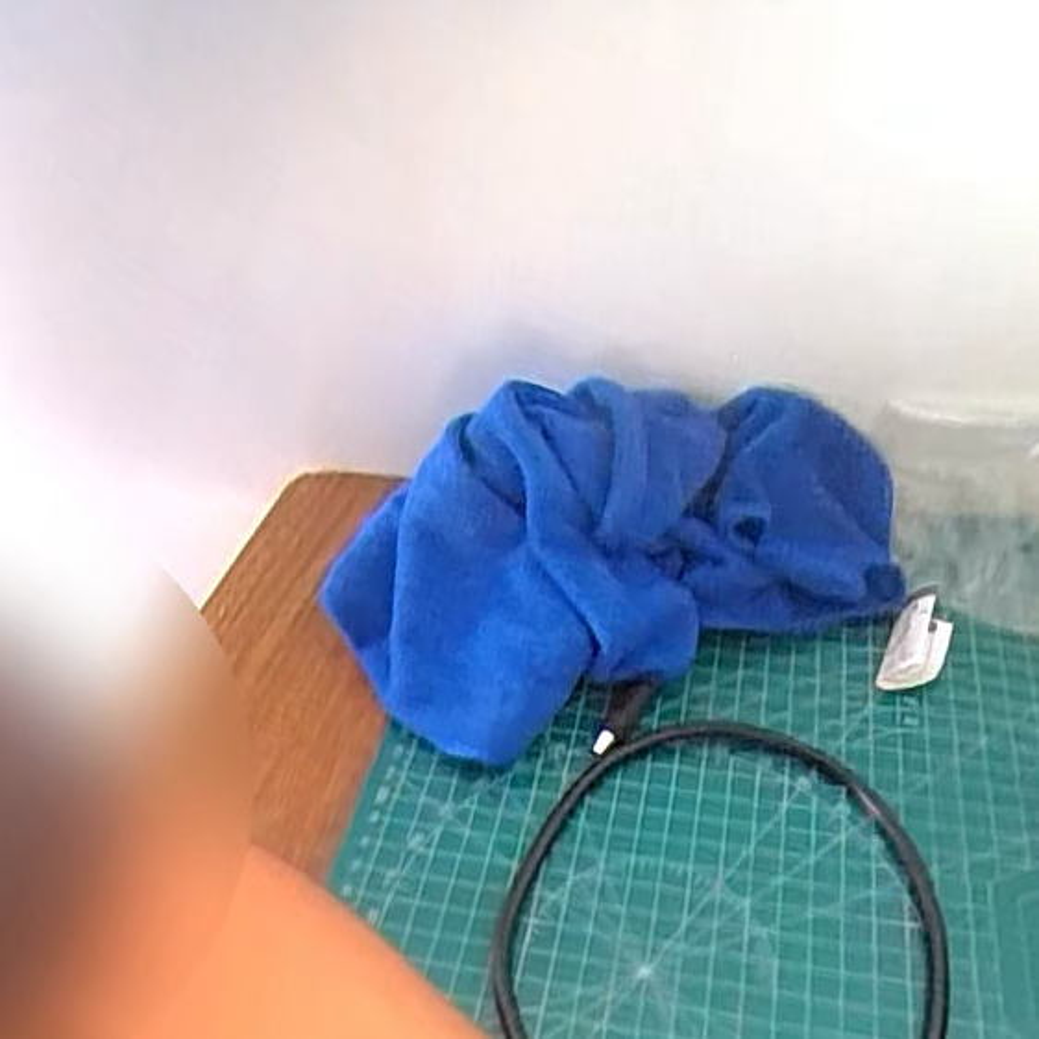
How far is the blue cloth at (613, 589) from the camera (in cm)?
44.9
